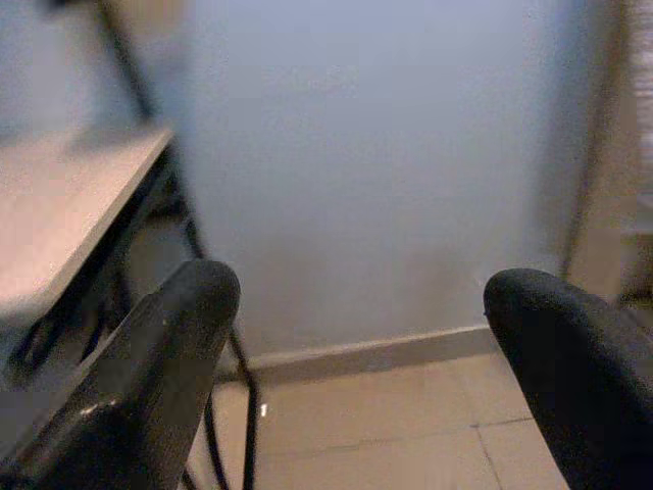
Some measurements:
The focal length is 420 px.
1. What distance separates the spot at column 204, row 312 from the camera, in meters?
Approximately 0.082 m
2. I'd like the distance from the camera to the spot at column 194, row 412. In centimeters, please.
Approximately 7.7 cm
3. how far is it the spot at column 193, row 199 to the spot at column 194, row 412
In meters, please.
Approximately 0.696 m
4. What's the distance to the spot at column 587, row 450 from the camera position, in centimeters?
Approximately 6.6 cm
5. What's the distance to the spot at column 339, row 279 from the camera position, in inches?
Approximately 33.3 in
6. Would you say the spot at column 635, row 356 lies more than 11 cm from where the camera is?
No
